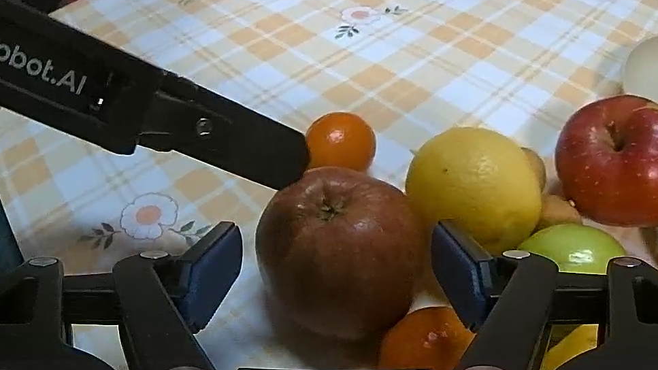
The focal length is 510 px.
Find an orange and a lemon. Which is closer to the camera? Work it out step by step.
Orange: at (429, 337), depth ≈ 14.8 cm
Lemon: at (474, 177), depth ≈ 18.3 cm
Comparison: 14.8 < 18.3
Answer: orange
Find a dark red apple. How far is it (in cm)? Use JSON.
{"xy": [625, 165], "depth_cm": 18.4}
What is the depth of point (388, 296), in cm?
14.2
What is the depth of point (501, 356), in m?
0.060
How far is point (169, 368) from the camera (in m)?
0.059
